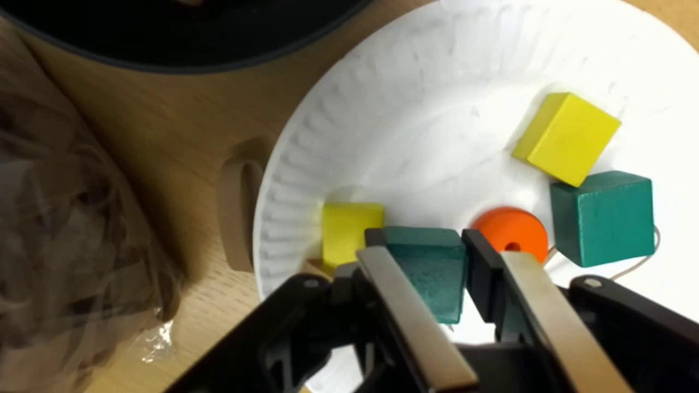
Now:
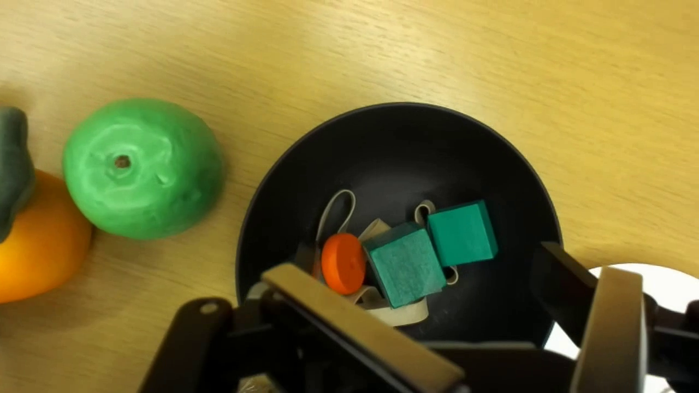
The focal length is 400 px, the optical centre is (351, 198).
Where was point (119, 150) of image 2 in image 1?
out of view
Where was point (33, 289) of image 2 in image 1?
out of view
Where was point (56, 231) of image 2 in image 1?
out of view
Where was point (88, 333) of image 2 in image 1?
out of view
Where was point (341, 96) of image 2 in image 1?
out of view
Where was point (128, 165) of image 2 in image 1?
out of view
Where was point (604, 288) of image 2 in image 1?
on the gripper
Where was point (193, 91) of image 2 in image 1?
out of view
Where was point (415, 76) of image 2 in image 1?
out of view
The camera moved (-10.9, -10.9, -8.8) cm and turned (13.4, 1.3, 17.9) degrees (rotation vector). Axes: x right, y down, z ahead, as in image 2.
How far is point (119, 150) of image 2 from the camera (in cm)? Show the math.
Match in image 1: out of view, so can't triangulate
Depth ≈ 19.2 cm
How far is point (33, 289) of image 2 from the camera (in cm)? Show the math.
Match in image 1: out of view, so can't triangulate
Depth ≈ 21.9 cm
